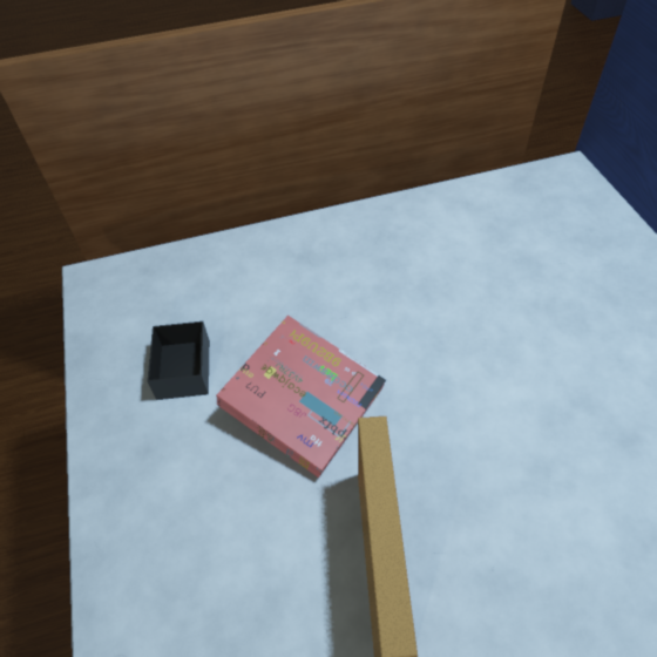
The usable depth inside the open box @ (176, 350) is 41 millimetres.
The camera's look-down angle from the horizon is 52 degrees.
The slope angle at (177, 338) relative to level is 88 degrees.
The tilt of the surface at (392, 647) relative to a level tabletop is 0 degrees.
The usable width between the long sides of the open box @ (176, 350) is 61 millimetres.
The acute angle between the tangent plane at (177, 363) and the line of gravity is 90 degrees.
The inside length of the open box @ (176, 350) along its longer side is 81 millimetres.
